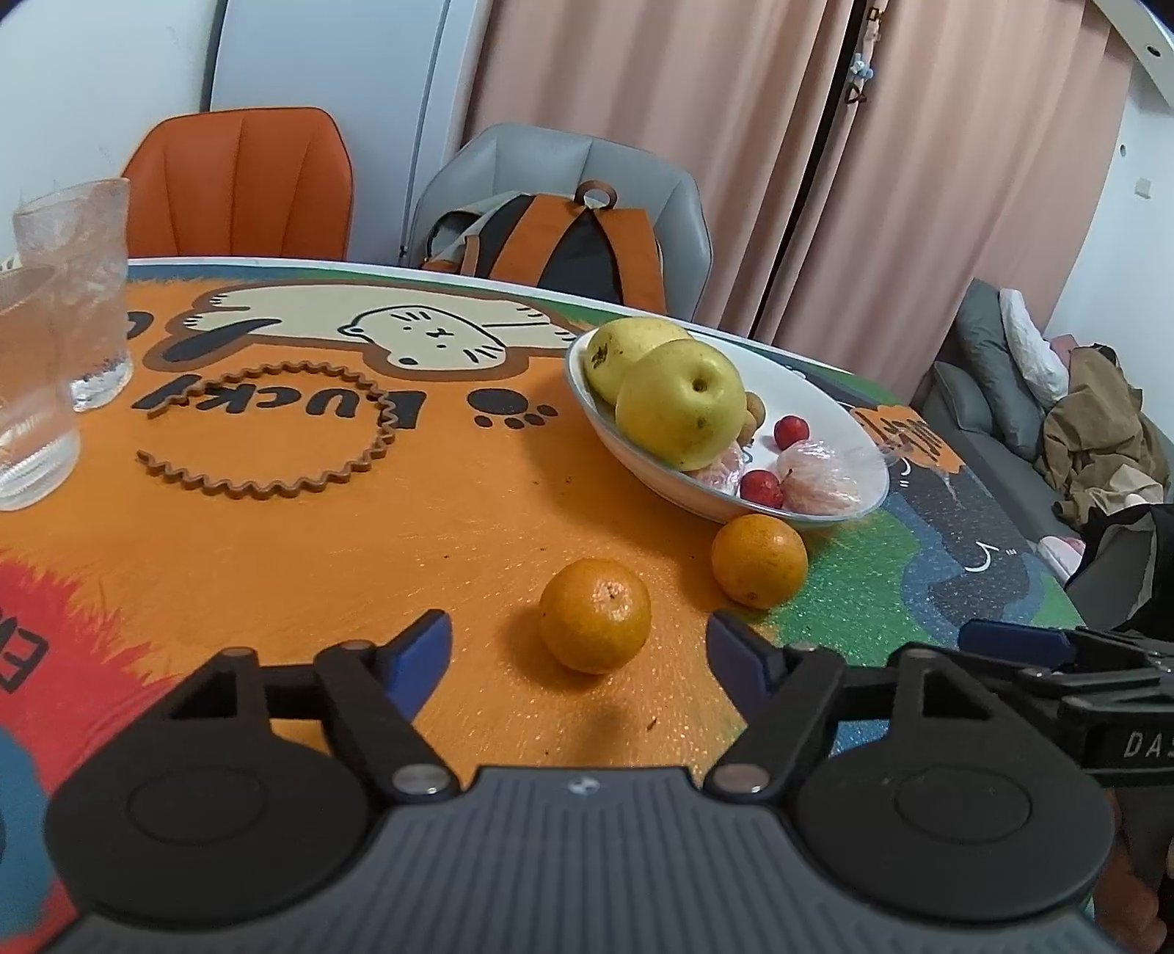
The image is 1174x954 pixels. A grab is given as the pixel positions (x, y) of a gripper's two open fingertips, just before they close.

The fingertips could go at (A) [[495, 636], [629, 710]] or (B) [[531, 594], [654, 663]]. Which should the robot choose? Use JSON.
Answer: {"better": "B", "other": "slips"}

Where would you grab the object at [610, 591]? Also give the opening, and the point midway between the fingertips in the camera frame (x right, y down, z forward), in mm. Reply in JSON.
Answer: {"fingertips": [[510, 605], [663, 669]], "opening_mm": 61, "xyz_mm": [2, 54, 194]}

